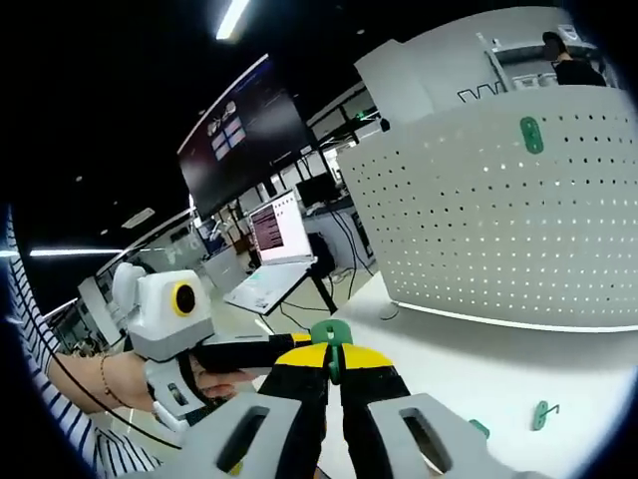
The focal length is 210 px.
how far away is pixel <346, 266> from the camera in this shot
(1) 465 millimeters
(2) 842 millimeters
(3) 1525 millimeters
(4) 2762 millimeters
(4)
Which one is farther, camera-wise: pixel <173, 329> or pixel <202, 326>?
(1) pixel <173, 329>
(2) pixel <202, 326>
(2)
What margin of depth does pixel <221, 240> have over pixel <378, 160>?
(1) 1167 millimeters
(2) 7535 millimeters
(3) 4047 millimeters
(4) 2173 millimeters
(3)
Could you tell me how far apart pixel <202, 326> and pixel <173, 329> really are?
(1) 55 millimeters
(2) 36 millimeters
(2)
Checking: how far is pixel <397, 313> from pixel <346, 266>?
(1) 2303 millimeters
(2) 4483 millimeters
(1)
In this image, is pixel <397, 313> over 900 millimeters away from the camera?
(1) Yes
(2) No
(2)
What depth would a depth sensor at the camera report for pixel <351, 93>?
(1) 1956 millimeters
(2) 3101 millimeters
(2)
